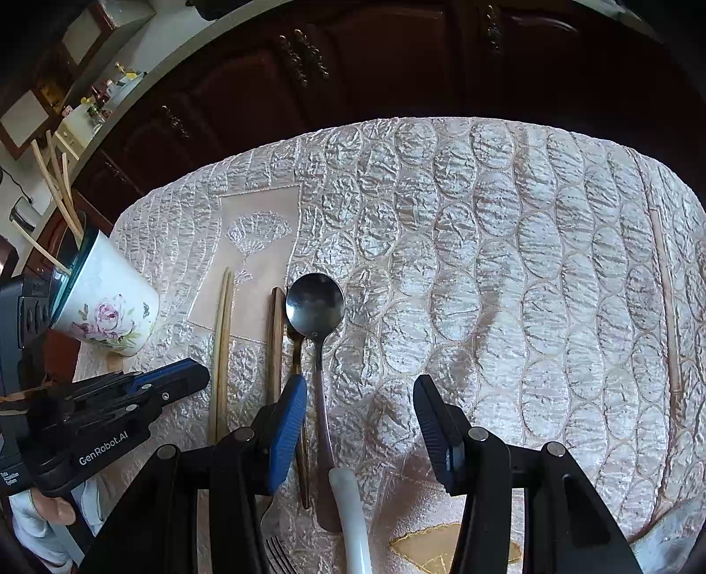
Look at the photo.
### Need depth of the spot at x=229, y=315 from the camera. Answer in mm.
202 mm

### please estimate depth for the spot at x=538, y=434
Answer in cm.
10.8 cm

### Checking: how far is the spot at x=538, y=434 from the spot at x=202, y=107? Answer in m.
0.888 m

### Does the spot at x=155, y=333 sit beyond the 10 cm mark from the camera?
Yes

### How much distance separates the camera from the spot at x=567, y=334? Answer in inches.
4.9 in

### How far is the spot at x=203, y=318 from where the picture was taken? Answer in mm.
210 mm

